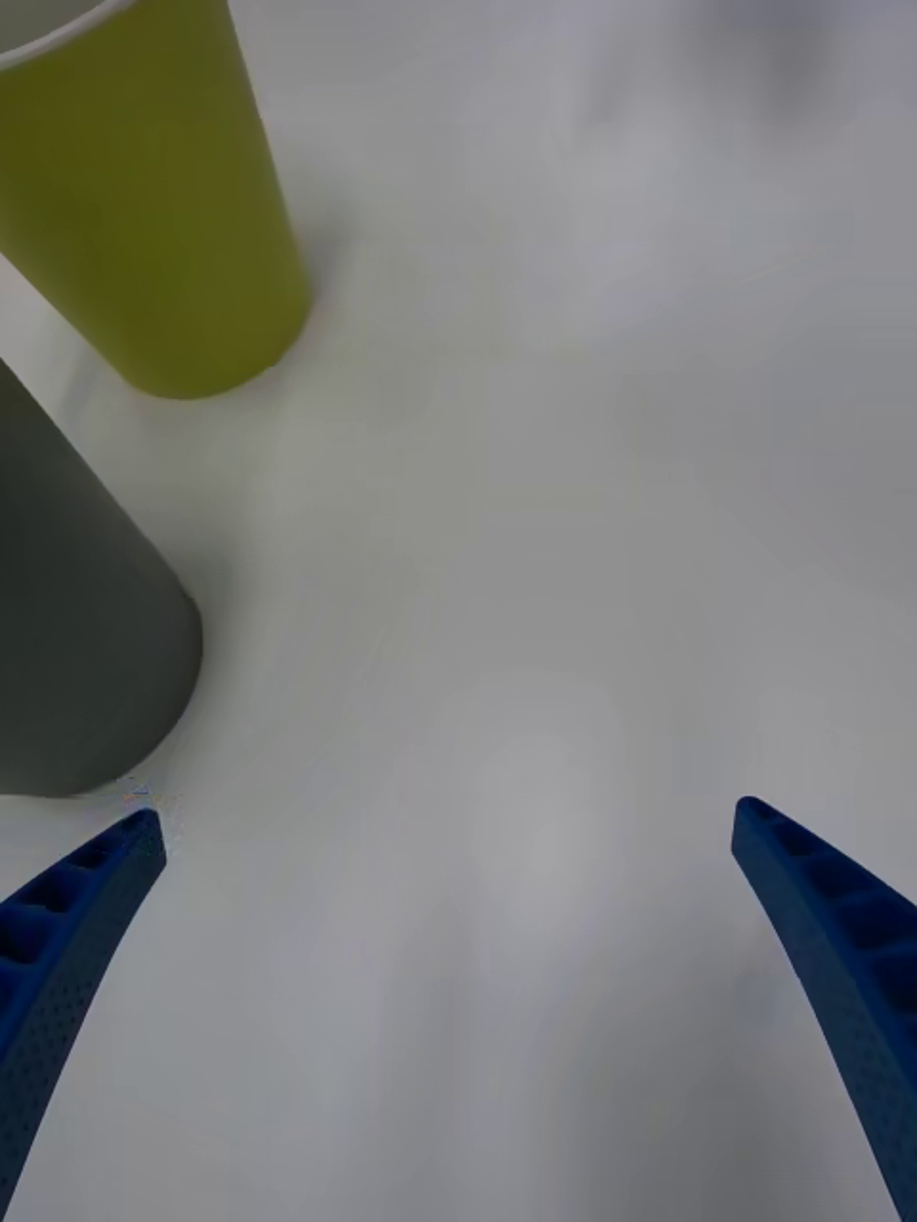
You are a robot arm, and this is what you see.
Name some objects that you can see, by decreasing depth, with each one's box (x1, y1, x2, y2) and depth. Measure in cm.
- yellow-green cup: [0, 0, 309, 397], 38.1 cm
- dark gray cup: [0, 363, 203, 796], 34.5 cm

